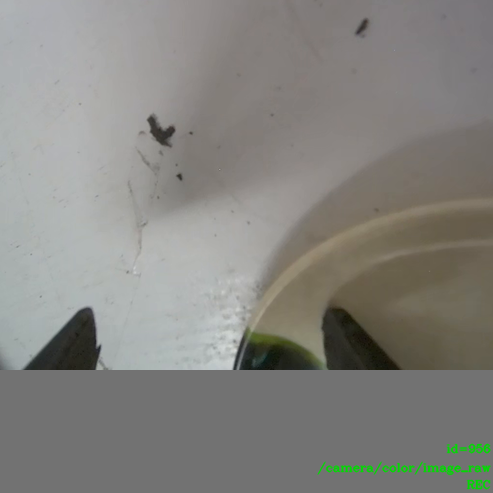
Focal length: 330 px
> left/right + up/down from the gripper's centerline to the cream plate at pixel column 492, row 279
7.1 cm right / 2.2 cm up
